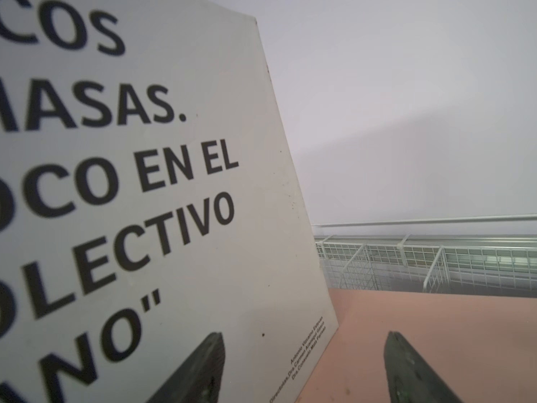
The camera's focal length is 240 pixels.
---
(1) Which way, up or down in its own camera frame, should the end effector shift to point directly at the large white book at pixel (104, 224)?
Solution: up
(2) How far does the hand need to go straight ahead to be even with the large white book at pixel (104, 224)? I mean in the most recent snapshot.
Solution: roughly 20 mm
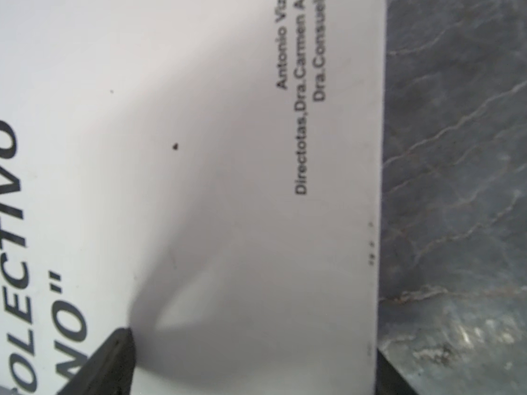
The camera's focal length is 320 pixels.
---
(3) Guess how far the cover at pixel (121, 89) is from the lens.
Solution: roughly 85 mm
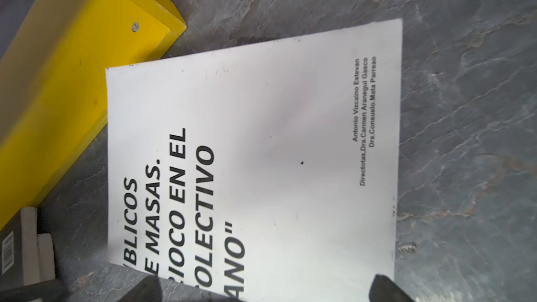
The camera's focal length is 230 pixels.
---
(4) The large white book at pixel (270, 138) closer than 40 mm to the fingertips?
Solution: nope
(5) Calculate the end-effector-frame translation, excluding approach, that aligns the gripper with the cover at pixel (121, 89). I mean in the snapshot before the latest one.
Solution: left: 29 mm and up: 66 mm
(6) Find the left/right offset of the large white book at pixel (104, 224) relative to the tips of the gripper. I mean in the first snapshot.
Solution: left: 75 mm
